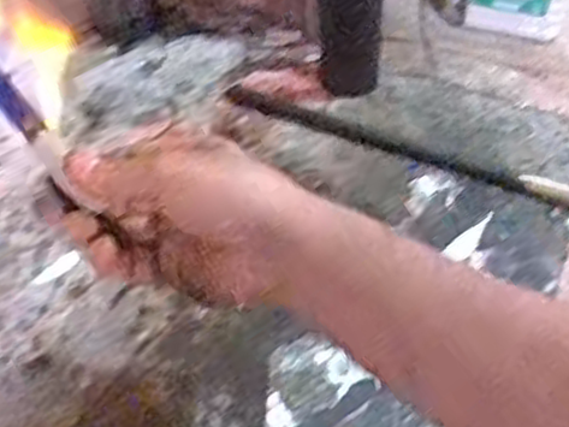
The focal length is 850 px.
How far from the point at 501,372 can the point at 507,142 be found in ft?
1.137

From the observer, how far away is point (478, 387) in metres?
0.383

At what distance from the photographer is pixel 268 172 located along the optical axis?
416mm

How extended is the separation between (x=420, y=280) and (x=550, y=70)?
829 mm

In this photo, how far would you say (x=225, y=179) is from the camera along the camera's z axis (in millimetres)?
410

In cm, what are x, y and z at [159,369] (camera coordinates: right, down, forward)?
(-7.5, 9.5, 55.7)

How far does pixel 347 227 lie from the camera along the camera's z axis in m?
0.400

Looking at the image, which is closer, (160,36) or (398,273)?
(398,273)

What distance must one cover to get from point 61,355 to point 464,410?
0.942 feet

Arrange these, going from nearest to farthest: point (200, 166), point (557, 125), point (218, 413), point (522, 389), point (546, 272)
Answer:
point (522, 389) < point (200, 166) < point (218, 413) < point (546, 272) < point (557, 125)

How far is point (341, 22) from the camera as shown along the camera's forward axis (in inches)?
29.17

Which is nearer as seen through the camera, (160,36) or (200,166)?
(200,166)

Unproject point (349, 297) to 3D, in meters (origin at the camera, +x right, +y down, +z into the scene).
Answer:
(0.031, 0.039, 0.400)

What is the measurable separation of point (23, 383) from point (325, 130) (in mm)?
290

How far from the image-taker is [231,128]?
2.342ft

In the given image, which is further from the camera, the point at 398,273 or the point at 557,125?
the point at 557,125

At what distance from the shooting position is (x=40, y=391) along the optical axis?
55.5cm

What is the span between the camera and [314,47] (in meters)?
0.768

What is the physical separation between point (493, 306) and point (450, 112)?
36.2 centimetres

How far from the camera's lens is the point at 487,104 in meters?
0.724

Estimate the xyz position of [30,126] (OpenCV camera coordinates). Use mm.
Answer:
(-133, -47, 474)

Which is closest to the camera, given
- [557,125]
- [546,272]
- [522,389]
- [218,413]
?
[522,389]

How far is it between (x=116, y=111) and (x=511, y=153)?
327mm
